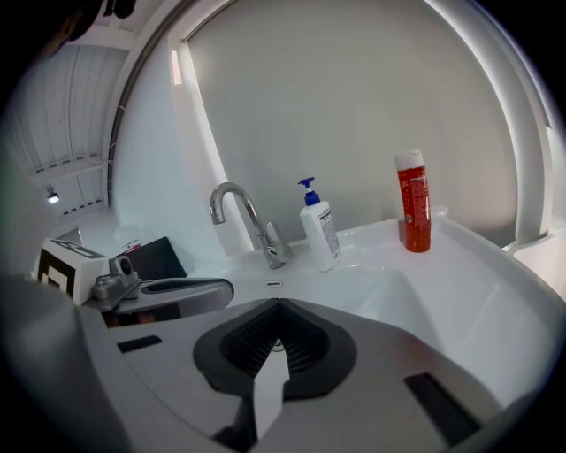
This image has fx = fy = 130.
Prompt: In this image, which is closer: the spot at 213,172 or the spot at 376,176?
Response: the spot at 376,176

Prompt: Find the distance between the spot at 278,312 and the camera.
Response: 9.6 cm

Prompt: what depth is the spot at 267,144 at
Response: 47.2 cm

